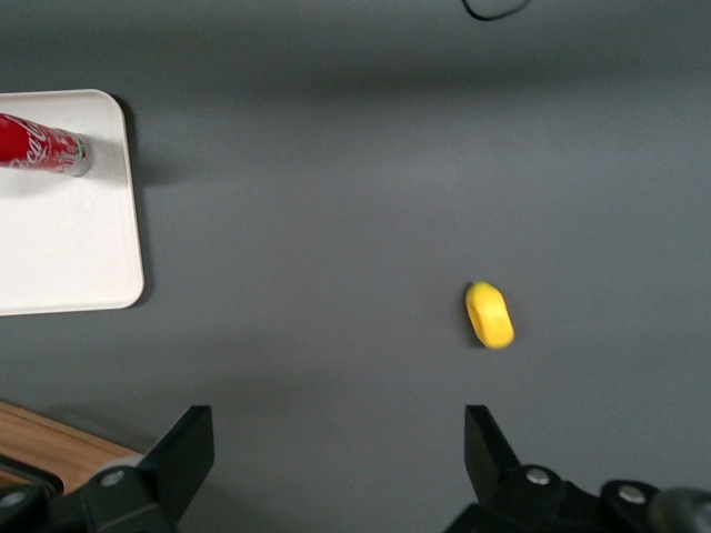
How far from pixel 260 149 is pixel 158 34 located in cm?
17.8

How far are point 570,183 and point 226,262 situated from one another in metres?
0.455

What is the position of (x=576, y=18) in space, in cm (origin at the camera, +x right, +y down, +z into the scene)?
(26.8, -31.0, 52.7)

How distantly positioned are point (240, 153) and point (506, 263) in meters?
0.367

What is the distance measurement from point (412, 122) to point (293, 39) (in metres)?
0.175

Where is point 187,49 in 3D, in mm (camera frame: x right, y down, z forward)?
(-208, -262, 510)

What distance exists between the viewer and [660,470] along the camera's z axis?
611mm

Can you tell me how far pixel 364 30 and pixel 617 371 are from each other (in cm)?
56.1

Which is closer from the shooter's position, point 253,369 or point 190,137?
point 190,137

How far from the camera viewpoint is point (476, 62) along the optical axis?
0.528 meters

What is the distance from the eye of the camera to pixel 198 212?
535 mm

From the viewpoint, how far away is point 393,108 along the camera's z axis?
530 millimetres

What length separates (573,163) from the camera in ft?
1.802

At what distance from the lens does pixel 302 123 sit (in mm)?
527

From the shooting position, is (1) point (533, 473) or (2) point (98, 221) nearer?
(1) point (533, 473)

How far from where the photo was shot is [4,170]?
517 millimetres

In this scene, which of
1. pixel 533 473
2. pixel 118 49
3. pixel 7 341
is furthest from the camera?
pixel 7 341

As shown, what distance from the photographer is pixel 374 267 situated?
553 mm

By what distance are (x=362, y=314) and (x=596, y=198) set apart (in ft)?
1.119

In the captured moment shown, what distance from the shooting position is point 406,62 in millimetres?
524

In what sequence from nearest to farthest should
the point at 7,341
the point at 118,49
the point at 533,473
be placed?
the point at 533,473 → the point at 118,49 → the point at 7,341

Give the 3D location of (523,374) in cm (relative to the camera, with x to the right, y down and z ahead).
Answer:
(22.3, 14.7, 58.1)

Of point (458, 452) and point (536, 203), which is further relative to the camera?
point (458, 452)
